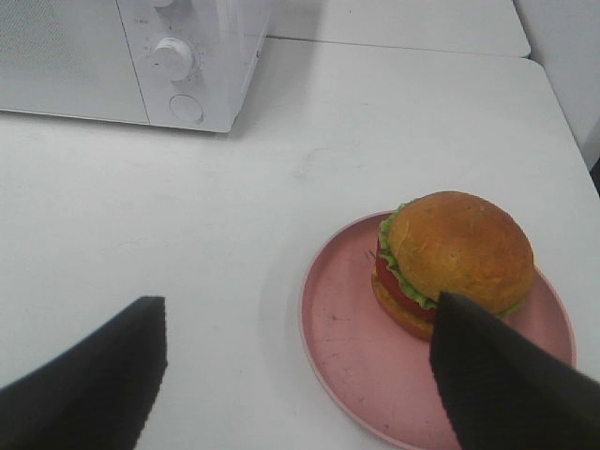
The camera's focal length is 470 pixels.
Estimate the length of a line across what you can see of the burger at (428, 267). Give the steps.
Actual size: about 12.2 cm
Endpoints: (372, 285), (526, 237)
Apparent size = sqrt((526 - 372)^2 + (285 - 237)^2) = 161 px
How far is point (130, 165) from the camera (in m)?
0.512
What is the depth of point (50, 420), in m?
0.066
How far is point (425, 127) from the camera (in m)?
0.569
